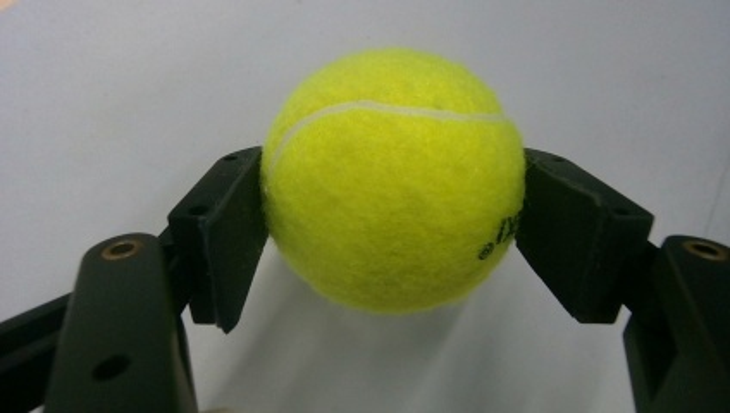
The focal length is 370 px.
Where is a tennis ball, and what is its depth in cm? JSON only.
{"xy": [393, 160], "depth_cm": 7.9}
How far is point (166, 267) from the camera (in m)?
0.069
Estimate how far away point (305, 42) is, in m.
0.171
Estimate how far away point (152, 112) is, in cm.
14.8
